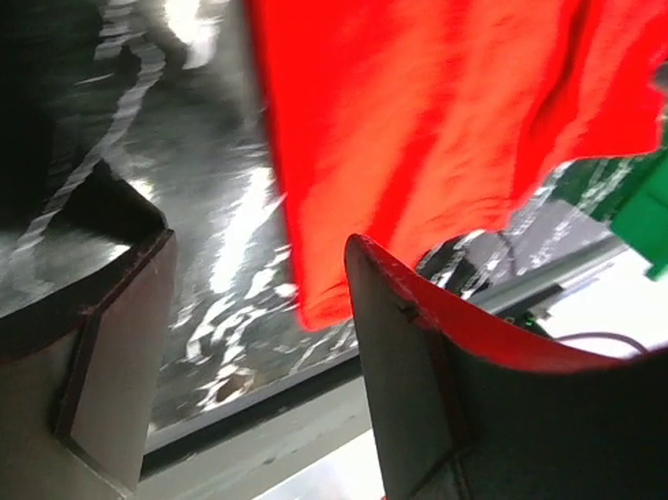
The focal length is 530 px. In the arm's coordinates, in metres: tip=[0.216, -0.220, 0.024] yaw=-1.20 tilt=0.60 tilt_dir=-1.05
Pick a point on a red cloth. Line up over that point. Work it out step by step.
Red cloth: at (471, 8)
Going straight down, the gripper lands at: (227, 209)
Offset right in the picture ~ 0.085 m
Offset up in the picture ~ 0.043 m
Picture right, in the arm's axes = (cos(yaw), sin(yaw)) = (cos(-1.20), sin(-1.20)) = (0.362, -0.932)
Picture up, in the arm's axes = (-sin(yaw), cos(yaw)) = (0.932, 0.362)
Move = offset right * picture right + offset up * picture up = 0.085 * (0.362, -0.932) + 0.043 * (0.932, 0.362) = (0.071, -0.064) m
Goal = tip + move = (0.216, -0.220) + (0.071, -0.064) = (0.287, -0.284) m
Distance to move = sqrt(0.071**2 + (-0.064)**2) = 0.096 m
Already lined up (within 0.02 m)? 0.096 >= 0.02, so no
